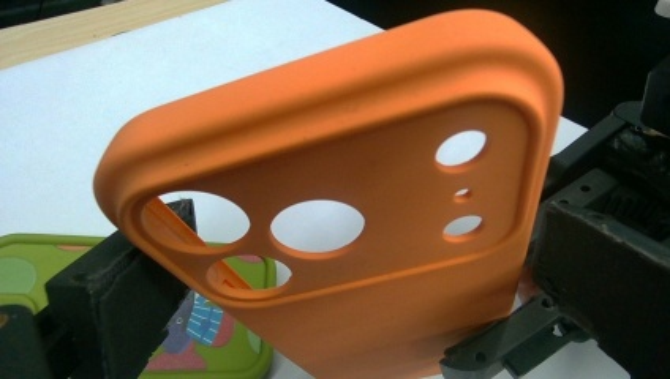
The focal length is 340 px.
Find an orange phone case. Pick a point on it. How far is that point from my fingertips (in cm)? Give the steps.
Where the fingertips would meet: pixel (366, 209), depth ≈ 11.2 cm
Orange phone case: pixel (329, 128), depth ≈ 4.7 cm
Forward = object depth - fingertip depth = 4.7 - 11.2 = -6.5 cm
Right of the fingertips ≈ -1.1 cm
Down from the fingertips ≈ -1.5 cm
Distance = √(forward² + right² + down²) = √((-6.5)² + (-1.1)² + (-1.5)²) = 6.8 cm
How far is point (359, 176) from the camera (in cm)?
5.5
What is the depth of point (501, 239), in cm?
8.0
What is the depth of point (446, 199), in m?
0.068
